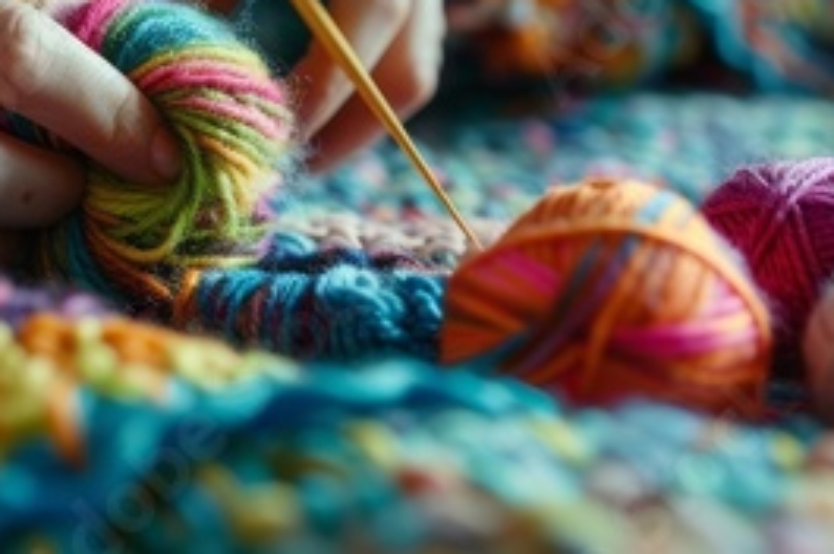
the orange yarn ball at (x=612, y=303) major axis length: 6.4 cm
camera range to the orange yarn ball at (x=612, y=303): 52.5 cm
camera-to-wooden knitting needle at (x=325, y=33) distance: 66.3 cm
